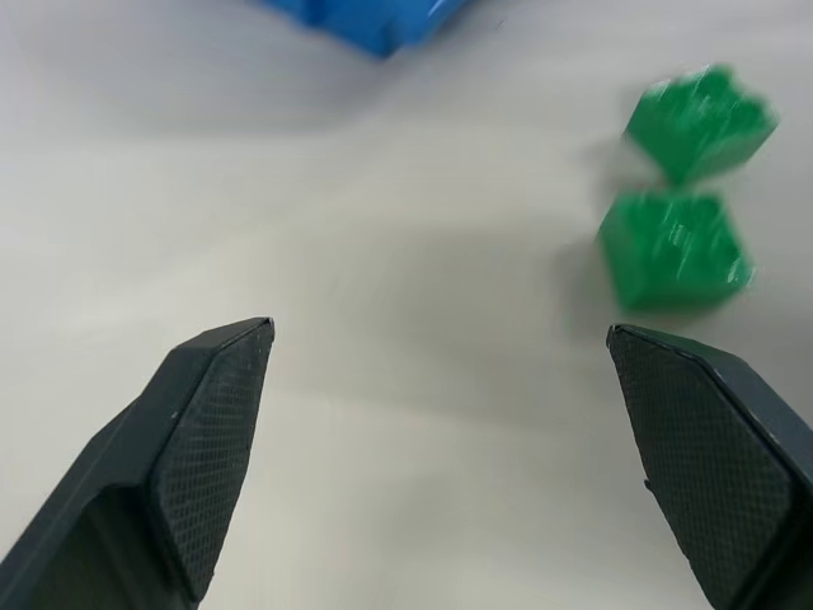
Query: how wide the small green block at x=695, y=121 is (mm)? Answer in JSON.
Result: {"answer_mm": 36}
